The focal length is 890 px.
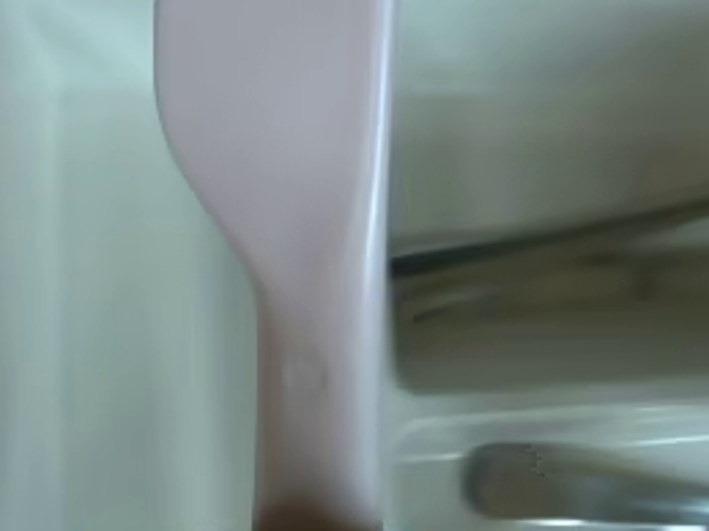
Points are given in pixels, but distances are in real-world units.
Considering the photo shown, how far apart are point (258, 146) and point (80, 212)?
0.505ft

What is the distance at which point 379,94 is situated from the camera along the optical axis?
0.266ft

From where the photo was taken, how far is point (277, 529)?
92mm

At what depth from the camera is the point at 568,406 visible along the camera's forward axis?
0.200 meters

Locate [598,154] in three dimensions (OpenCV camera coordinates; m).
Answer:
(0.071, -0.032, 0.262)

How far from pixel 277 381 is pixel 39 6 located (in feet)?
0.473

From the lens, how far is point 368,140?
3.22 inches

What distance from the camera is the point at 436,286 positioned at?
244 mm

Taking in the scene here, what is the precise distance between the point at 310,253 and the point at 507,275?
0.561ft

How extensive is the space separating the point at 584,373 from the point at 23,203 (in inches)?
5.64

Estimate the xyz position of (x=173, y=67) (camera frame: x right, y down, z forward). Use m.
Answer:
(-0.017, -0.018, 0.082)

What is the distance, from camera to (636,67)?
0.253 meters

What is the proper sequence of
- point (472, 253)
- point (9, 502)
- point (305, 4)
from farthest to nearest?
point (472, 253) > point (9, 502) > point (305, 4)

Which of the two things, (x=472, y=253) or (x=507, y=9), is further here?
(x=472, y=253)

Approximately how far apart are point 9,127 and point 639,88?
17.4 centimetres

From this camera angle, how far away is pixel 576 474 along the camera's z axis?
0.244m

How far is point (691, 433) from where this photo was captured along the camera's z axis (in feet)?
0.831

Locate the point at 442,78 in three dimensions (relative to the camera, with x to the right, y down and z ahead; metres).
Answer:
(0.024, -0.052, 0.246)

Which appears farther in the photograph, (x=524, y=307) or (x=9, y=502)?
(x=524, y=307)

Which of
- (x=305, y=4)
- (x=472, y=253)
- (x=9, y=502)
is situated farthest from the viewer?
(x=472, y=253)

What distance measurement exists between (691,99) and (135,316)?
17.4cm

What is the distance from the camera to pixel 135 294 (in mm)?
225

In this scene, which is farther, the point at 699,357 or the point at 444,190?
the point at 444,190
